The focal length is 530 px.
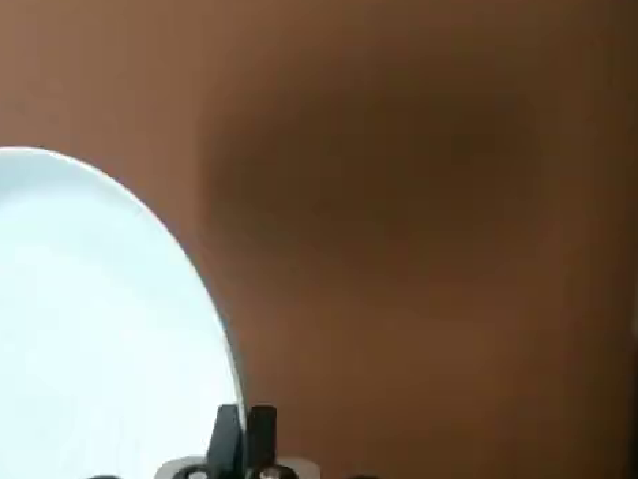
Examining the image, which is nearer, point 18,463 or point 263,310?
point 18,463

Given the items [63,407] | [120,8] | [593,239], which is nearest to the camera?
[63,407]

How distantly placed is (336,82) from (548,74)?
0.527ft

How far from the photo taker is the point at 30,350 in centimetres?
17.1

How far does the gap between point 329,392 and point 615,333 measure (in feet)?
0.796

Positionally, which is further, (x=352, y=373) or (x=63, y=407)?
(x=352, y=373)

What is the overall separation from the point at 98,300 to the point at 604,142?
39.7cm

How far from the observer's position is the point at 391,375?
416mm

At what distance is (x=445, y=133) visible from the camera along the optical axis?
39.4 centimetres

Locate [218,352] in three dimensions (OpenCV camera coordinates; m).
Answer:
(-0.029, 0.033, 0.152)

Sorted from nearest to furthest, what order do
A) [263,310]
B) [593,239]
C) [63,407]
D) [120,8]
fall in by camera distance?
[63,407] → [120,8] → [263,310] → [593,239]

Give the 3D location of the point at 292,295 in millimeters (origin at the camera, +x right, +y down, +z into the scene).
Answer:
(-20, 41, 390)

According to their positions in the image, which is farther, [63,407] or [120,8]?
[120,8]

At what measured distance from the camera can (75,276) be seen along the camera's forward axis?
0.539 feet

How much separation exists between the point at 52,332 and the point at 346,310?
257 millimetres

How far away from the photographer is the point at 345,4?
366mm

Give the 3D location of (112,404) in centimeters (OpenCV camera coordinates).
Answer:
(-6.6, 5.3, 16.3)

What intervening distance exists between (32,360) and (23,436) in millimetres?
27

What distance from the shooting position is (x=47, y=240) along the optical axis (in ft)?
0.539

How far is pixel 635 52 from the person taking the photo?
41.4 centimetres

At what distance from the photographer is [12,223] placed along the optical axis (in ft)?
0.545

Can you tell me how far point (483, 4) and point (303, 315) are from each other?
0.847 ft

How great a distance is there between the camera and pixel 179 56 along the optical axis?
34.9 centimetres
